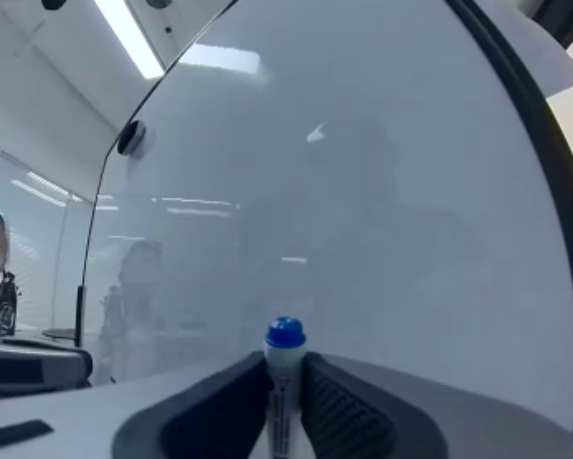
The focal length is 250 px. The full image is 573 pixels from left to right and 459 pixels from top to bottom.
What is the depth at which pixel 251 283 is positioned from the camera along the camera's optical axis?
217 millimetres

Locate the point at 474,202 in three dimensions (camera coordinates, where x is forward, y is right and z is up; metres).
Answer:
(0.122, 0.107, 0.016)

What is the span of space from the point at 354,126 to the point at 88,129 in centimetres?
387.4

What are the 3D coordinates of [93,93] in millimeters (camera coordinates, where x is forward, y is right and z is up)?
(2406, -2405, 1712)

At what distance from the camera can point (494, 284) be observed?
108 mm

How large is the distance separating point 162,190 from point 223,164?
175 millimetres

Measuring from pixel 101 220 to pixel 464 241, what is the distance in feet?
3.027

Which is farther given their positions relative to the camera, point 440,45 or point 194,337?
point 194,337

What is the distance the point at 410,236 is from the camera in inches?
5.60

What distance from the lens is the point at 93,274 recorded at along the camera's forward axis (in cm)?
66.9

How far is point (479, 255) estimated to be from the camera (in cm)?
11.6

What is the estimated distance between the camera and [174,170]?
38.1 centimetres

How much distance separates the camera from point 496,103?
4.69 inches

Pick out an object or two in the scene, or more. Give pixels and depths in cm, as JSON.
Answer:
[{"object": "blue cap", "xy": [284, 332], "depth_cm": 10.4}]

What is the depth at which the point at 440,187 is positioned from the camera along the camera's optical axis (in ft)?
0.447

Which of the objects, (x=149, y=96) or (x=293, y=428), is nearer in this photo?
(x=293, y=428)

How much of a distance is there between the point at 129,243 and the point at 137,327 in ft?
0.596
